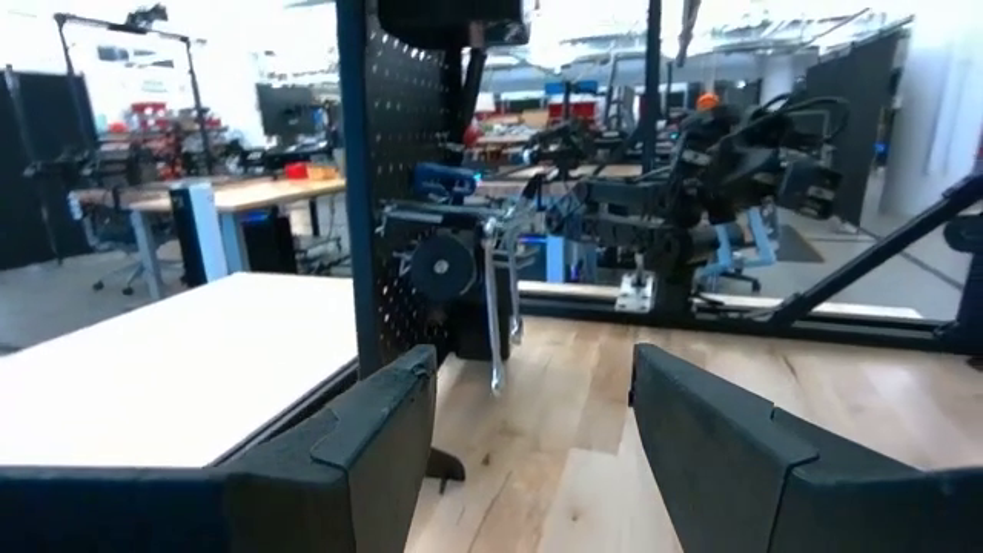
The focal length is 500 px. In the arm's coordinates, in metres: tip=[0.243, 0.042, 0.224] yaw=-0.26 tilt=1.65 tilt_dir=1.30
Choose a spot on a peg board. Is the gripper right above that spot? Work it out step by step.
Peg board: pixel (403, 183)
Going straight down, the gripper lands: below the image
Gap right in the image ~ -0.086 m
Gap up in the image ~ 0.325 m
Image right, in the arm's axes = (cos(yaw), sin(yaw)) = (cos(-0.26), sin(-0.26)) = (0.966, -0.257)
Image up, in the arm's axes = (-sin(yaw), cos(yaw)) = (0.257, 0.966)
Move = gap right * image right + gap up * image up = -0.086 * (0.966, -0.257) + 0.325 * (0.257, 0.966) = (0.000, 0.336) m
Target = tip + move = (0.243, 0.042) + (0.000, 0.336) = (0.243, 0.378) m
Length of the move = sqrt(0.000**2 + 0.336**2) = 0.336 m
Lined up (within 0.02 m)? 0.336 >= 0.02, so no
